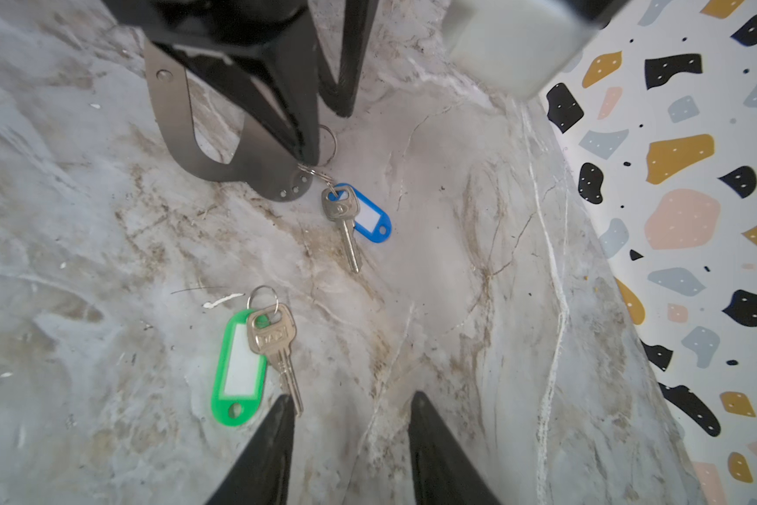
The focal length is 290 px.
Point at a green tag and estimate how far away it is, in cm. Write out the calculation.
Location: (241, 369)
Endpoints: (218, 363), (265, 372)
Span in pixels = √((265 - 218)² + (372 - 363)²) = 48 px
Real span ≈ 2.2 cm
Distance = focal length · real span / span in pixels = 290 · 2.2 / 48 = 13.3 cm
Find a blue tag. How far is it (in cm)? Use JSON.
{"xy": [372, 220], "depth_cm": 19.8}
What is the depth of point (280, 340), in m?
0.152
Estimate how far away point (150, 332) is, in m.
0.131
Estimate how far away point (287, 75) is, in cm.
9.3
